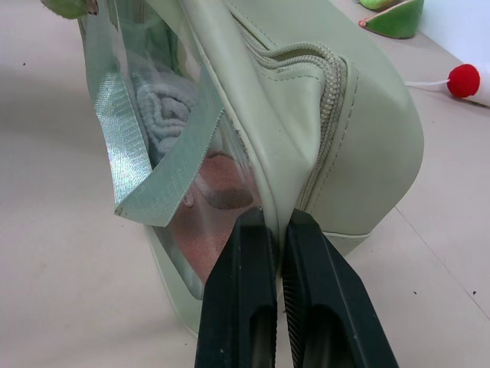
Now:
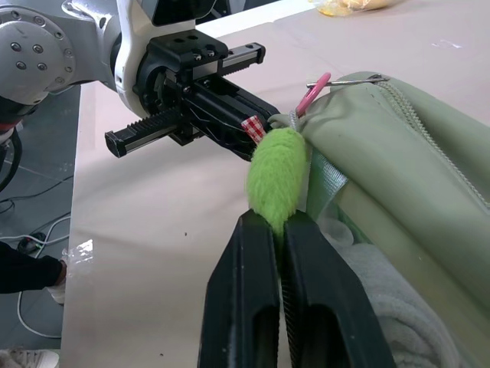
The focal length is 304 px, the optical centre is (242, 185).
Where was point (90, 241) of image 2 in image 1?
out of view
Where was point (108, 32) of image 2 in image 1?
out of view
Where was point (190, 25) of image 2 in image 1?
out of view
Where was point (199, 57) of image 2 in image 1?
out of view
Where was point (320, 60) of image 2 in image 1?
out of view
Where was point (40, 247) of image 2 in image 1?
out of view
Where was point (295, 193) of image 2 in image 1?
moved
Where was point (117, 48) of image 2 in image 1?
out of view
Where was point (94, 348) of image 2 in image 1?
out of view
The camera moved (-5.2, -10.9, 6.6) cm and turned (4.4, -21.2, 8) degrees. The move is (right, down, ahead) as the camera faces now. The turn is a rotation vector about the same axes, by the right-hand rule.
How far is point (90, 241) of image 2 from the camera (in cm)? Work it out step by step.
In image 1: out of view, so can't triangulate
Estimated depth ~ 29.9 cm
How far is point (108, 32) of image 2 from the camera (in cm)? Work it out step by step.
In image 1: out of view, so can't triangulate
Estimated depth ~ 18.4 cm
